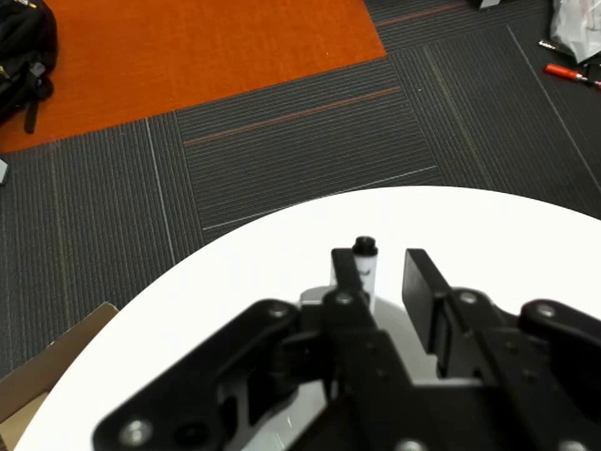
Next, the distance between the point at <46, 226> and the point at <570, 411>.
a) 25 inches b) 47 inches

b) 47 inches

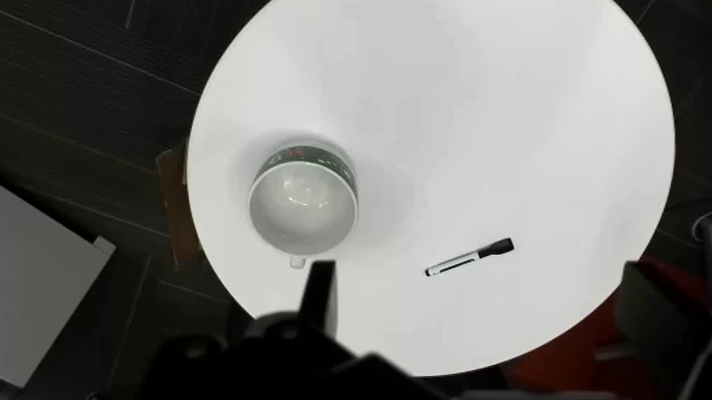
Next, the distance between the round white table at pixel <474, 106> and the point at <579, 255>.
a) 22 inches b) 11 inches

b) 11 inches

